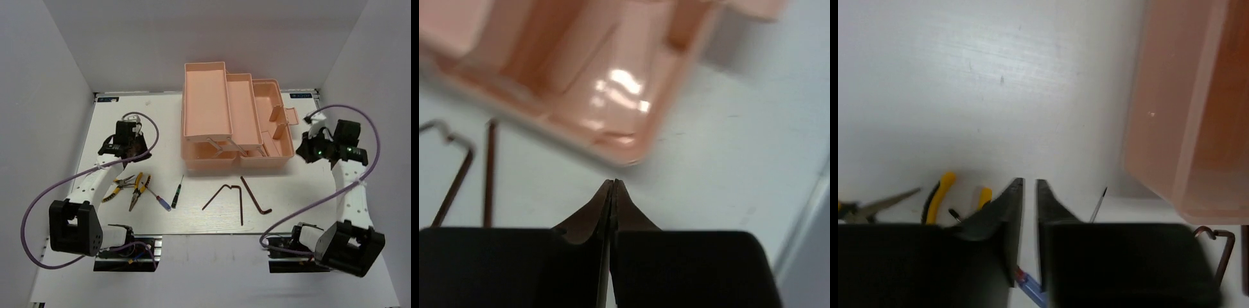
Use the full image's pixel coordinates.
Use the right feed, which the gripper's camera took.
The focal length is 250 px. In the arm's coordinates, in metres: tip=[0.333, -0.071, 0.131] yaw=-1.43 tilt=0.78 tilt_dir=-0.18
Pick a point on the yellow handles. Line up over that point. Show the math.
Yellow handles: pixel (938, 192)
Where the gripper would land: (1000, 157)
Gap right in the image ≈ -0.061 m
Gap up in the image ≈ -0.031 m
Image right, in the arm's axes = (cos(yaw), sin(yaw)) = (cos(-1.43), sin(-1.43)) = (0.140, -0.990)
Image up, in the arm's axes = (-sin(yaw), cos(yaw)) = (0.990, 0.140)
Move = gap right × image right + gap up × image up = -0.061 × (0.140, -0.990) + (-0.031) × (0.990, 0.140) = (-0.039, 0.056) m
Target = tip + move = (0.333, -0.071) + (-0.039, 0.056) = (0.294, -0.015) m
Length of the move = √((-0.039)² + 0.056²) = 0.068 m
Lined up before moving (within 0.02 m)? 0.068 ≥ 0.02, so no
